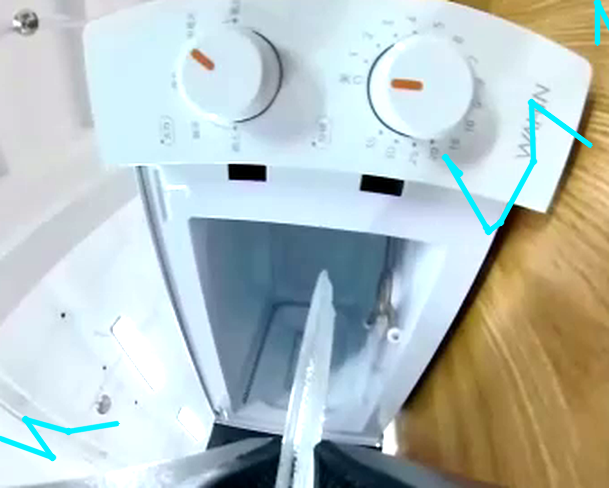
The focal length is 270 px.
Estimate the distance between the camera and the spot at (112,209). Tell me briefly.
145.2 cm.
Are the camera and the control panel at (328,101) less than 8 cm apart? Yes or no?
no
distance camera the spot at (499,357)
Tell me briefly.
Around 14.9 cm.
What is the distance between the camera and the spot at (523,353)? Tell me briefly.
The depth is 12.8 cm.
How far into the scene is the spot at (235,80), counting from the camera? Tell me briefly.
It's 10.1 cm away.
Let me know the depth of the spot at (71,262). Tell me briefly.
About 244.3 cm.
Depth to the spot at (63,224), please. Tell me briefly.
Around 110.8 cm.
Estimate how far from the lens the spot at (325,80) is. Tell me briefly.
Roughly 10.9 cm from the viewpoint.
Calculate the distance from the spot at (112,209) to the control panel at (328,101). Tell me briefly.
Roughly 177.4 cm.
